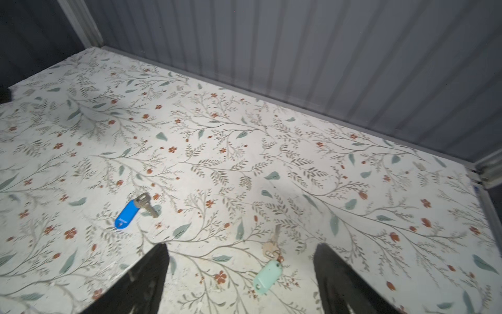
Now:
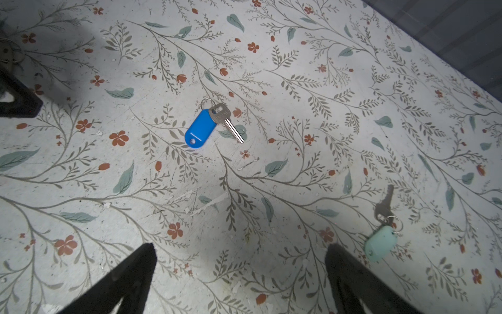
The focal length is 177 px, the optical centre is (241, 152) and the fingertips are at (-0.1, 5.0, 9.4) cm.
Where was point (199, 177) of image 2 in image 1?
[122, 250]
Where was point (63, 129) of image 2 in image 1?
[35, 235]
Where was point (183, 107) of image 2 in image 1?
[118, 201]
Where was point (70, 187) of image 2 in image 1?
[30, 275]
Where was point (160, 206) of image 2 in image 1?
[90, 277]
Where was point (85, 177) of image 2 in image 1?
[42, 266]
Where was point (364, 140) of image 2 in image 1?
[255, 193]
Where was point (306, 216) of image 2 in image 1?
[203, 264]
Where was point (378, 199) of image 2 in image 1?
[266, 238]
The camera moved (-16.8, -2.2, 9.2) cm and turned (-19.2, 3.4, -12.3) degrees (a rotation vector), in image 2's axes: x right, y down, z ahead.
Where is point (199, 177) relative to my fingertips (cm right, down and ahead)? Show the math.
In image 1: (122, 250)
Lens distortion: small
Without the rotation = (122, 250) rotated by (19.2, -3.4, 12.3) degrees = (107, 159)
Shift in x = 107 - 199 = -92 px
Pixels from centre = 107 - 241 = -134 px
Depth = (focal length × move right - pixels from centre × move ahead) / shift = (177 × (-16.8) - (-134) × 9.2) / (-92) = (-2973.6 - (-1232.8)) / (-92) = -1740.8 / (-92) = 18.9 cm
Right of the camera ≈ -4.5 cm
Down from the camera ≈ 2.5 cm
From the fingertips = (right, down, depth) - fingertips = (-4.5, 2.5, 18.9) - (-0.1, 5.0, 9.4) = (-4.4, -2.5, 9.5) cm
Between the fingers? no
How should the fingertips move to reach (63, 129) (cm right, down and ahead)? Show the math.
In image 1: (35, 235)
Lens distortion: small
Without the rotation = (35, 235) rotated by (19.2, -3.4, 12.3) degrees = (14, 128)
Shift in x = 14 - 63 = -49 px
Pixels from centre = 14 - 241 = -227 px
Depth = (focal length × move right - pixels from centre × move ahead) / shift = (177 × (-16.8) - (-227) × 9.2) / (-49) = (-2973.6 - (-2088.4)) / (-49) = -885.2 / (-49) = 18.1 cm
Right of the camera ≈ -18.3 cm
Down from the camera ≈ -2.2 cm
From the fingertips = (right, down, depth) - fingertips = (-18.3, -2.2, 18.1) - (-0.1, 5.0, 9.4) = (-18.2, -7.2, 8.7) cm
Between the fingers? no
